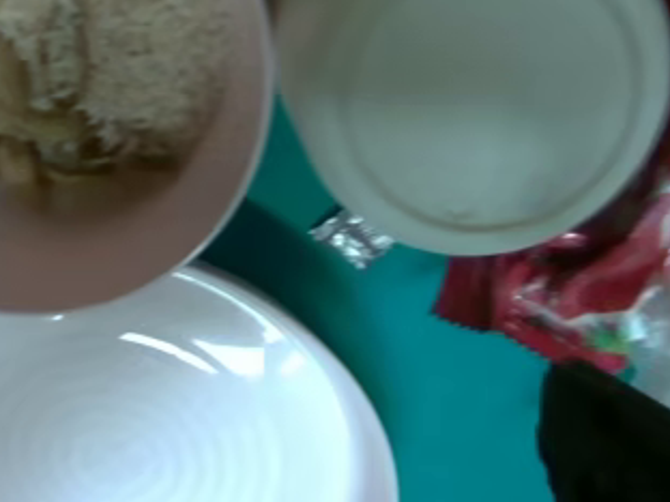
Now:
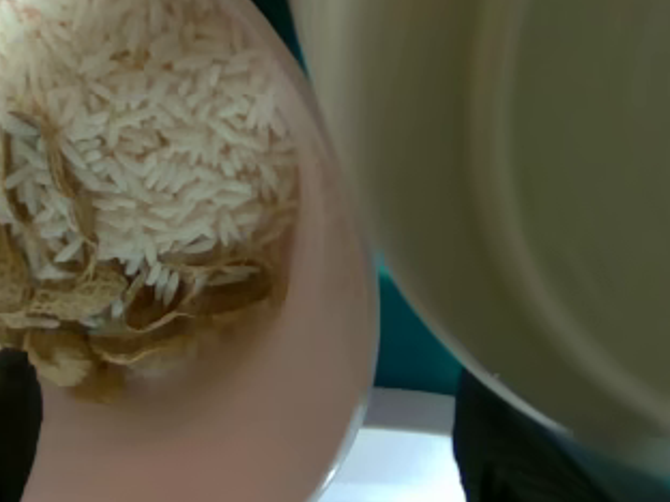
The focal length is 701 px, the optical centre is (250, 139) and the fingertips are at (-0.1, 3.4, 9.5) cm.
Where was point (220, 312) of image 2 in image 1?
[136, 169]
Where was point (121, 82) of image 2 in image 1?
[139, 5]
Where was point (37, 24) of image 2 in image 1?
out of view
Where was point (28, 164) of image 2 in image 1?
[63, 29]
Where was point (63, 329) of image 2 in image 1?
[27, 145]
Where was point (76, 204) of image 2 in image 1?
[82, 66]
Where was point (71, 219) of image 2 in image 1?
[75, 74]
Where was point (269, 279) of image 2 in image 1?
[173, 162]
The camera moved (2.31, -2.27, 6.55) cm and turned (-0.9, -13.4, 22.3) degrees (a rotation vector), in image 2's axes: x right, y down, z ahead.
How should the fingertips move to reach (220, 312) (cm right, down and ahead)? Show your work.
Same point in image 1: (136, 169)
Lens distortion: small
Corrected for the turn = (136, 169) rotated by (0.9, 13.4, -22.3) degrees = (315, 167)
Parallax in y = 167 - 312 = -145 px
Pixels from centre = 167 - 139 = 28 px
Depth = (focal length · move down - pixels from centre · move ahead) / parallax = (701 · (-2.27) - 28 · 6.55) / (-145) = (-1591.27 - 183.4) / (-145) = -1774.67 / (-145) = 12.2 cm
Right of the camera = (x - centre x) · depth / focal length = (220 - 250) · 12.2 / 701 = -0.5 cm
Down from the camera = (y - centre y) · depth / focal length = (312 - 139) · 12.2 / 701 = 3.0 cm
From the fingertips = (right, down, depth) - fingertips = (-0.5, 3.0, 12.2) - (-0.1, 3.4, 9.5) = (-0.4, -0.4, 2.7) cm
Between the fingers? no
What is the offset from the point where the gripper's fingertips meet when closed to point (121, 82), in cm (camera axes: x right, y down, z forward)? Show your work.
Same point in image 1: (139, 5)
Lens distortion: small
Corrected for the turn = (139, 5) rotated by (0.9, 13.4, -22.3) degrees = (256, 16)
Parallax in x = 256 - 121 = 135 px
Pixels from centre = 256 - 250 = 6 px
Depth = (focal length · move right - pixels from centre · move ahead) / parallax = (701 · 2.31 - 6 · 6.55) / 135 = (1619.31 - 39.3) / 135 = 1580.01 / 135 = 11.7 cm
Right of the camera = (x - centre x) · depth / focal length = (121 - 250) · 11.7 / 701 = -2.2 cm
Down from the camera = (y - centre y) · depth / focal length = (82 - 139) · 11.7 / 701 = -1.0 cm
From the fingertips = (right, down, depth) - fingertips = (-2.2, -1.0, 11.7) - (-0.1, 3.4, 9.5) = (-2.1, -4.4, 2.2) cm
Between the fingers? no
